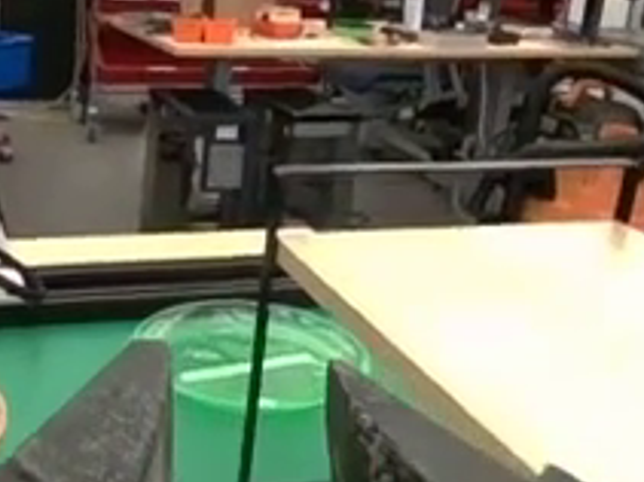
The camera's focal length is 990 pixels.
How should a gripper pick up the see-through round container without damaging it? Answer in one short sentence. Grip it gently by its rim or side and lift slowly, so the thin wall doesn't bend or crack.
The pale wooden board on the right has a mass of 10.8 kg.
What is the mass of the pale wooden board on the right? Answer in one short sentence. The pale wooden board has a mass of 10.8 kg.
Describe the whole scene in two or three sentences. The photo looks out over a green surface with a clear round container, between two dark gripper fingers, with a pale wooden board or tabletop on the right. Behind it is a cluttered workshop-like room with a long table holding orange bins and other items. Dark equipment stands on the floor beneath and around that table.
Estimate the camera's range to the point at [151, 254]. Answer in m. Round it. 0.8 metres
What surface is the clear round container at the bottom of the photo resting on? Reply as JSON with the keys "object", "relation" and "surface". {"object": "clear round container", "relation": "on", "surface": "green surface"}
